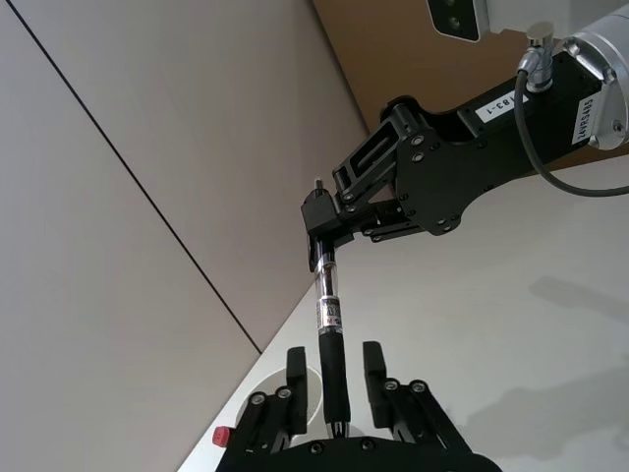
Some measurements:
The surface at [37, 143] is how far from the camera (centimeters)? 41.2cm.
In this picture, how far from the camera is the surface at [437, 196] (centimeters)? 19.5cm.
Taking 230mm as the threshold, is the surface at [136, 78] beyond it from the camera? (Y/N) Y.
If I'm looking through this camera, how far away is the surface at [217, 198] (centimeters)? 58.1cm.
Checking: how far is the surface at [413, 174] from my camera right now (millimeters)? 177mm.
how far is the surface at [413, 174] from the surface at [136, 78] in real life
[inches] 18.4in.
